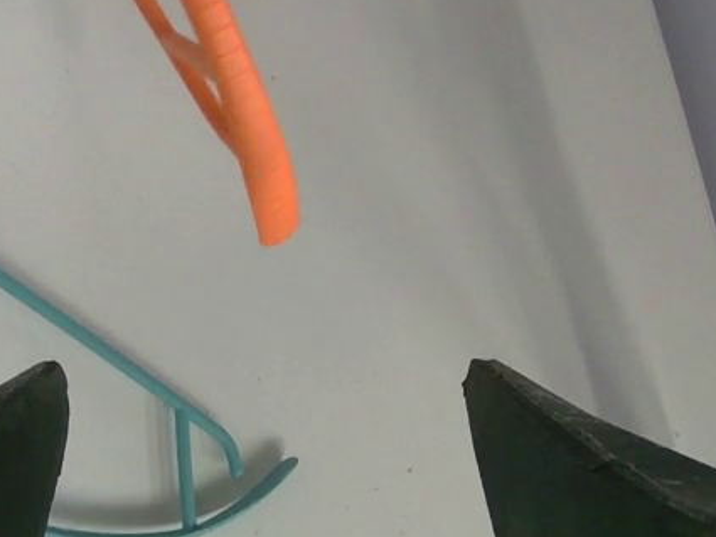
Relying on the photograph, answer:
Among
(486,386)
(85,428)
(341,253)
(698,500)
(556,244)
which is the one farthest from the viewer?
(556,244)

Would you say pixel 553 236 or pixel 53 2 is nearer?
pixel 53 2

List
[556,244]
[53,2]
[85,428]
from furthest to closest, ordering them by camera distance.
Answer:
1. [556,244]
2. [53,2]
3. [85,428]

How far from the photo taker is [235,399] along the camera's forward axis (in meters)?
0.378

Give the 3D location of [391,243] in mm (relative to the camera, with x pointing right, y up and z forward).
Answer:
(21, 16, 486)

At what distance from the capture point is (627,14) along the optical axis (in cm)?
81.2

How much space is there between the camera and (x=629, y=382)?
632mm

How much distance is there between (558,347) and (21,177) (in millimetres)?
415

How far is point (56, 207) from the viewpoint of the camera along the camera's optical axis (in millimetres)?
339

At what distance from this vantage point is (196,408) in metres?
0.357

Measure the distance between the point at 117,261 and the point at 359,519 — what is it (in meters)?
0.200

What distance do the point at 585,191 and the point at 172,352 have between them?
1.425 feet

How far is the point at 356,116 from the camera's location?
494mm

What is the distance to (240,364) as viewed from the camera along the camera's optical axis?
38.6 cm

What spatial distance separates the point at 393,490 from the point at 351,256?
0.145 meters

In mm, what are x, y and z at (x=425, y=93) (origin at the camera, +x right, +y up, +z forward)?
(48, 130, 550)

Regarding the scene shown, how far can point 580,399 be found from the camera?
580mm

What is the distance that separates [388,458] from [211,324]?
14.0cm

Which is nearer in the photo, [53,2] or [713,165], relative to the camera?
[53,2]

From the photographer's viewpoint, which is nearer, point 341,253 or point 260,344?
point 260,344

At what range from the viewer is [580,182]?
0.661 m

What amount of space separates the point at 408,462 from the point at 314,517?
7.9 cm

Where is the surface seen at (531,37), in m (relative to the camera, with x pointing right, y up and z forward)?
(0.151, 0.204, 0.668)
